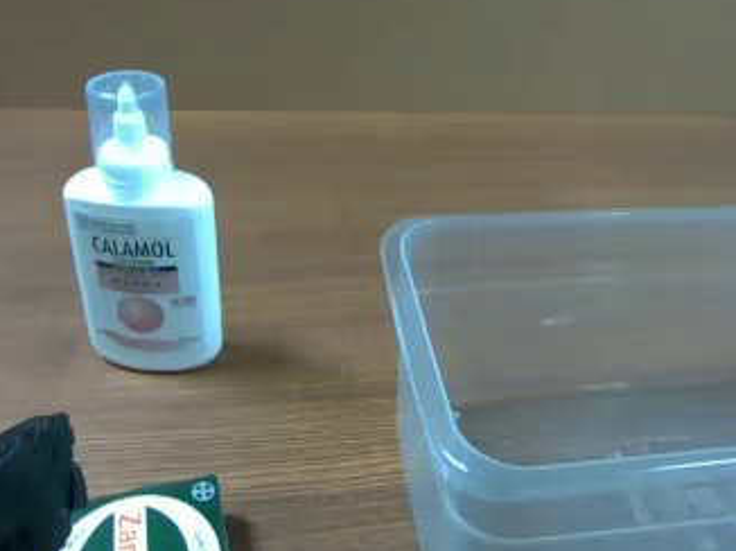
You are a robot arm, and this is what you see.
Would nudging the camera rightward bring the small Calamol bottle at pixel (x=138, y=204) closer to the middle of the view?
No.
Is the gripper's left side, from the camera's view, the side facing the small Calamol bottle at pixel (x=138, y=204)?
Yes.
